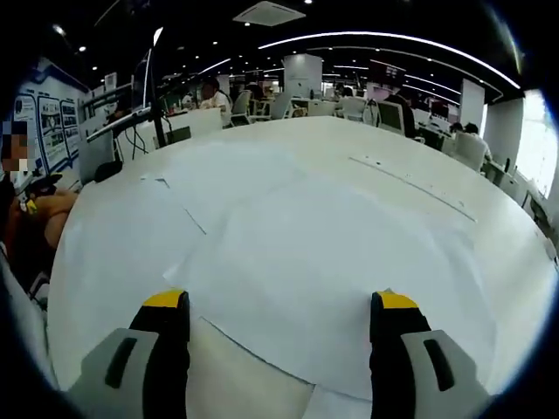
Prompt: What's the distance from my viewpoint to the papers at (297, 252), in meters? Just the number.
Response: 0.151

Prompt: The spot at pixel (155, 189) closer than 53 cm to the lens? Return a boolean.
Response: true

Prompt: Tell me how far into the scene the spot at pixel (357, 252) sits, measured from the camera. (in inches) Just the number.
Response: 5.8

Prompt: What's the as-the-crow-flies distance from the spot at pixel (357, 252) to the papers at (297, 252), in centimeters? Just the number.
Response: 5.4

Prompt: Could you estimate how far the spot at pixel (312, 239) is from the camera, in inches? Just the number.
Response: 6.4

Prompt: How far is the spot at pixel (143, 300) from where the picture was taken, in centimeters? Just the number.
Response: 10.4

